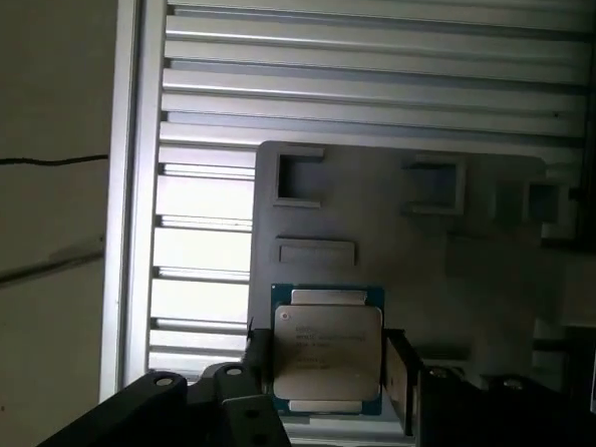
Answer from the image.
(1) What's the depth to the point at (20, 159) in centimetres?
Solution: 113.8 cm
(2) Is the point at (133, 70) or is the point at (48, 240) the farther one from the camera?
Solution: the point at (48, 240)
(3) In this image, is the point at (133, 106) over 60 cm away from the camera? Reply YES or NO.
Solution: NO
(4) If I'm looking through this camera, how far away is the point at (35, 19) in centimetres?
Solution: 112.5 cm
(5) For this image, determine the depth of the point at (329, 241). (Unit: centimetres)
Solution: 28.4 cm
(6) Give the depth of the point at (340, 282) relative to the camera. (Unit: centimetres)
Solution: 29.7 cm
